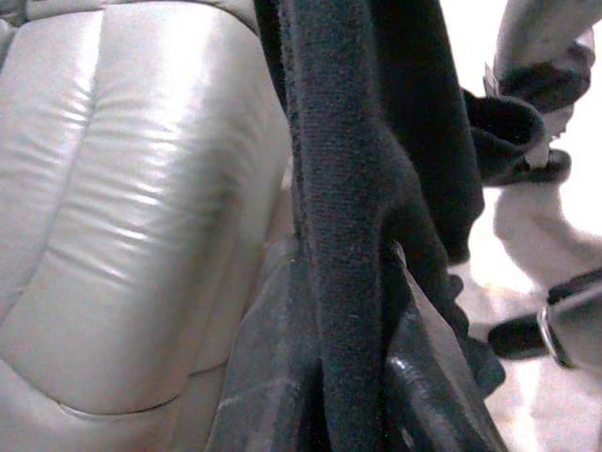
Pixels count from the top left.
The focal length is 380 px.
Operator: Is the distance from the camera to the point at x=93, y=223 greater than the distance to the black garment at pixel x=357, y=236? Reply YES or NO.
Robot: YES
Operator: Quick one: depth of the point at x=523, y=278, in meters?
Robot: around 0.643 meters
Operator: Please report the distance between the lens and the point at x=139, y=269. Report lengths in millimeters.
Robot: around 464 millimeters
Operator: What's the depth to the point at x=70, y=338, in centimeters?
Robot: around 46.4 centimeters
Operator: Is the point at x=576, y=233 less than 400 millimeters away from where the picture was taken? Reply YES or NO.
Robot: NO
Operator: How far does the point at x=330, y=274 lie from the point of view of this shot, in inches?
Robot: around 2.2 inches
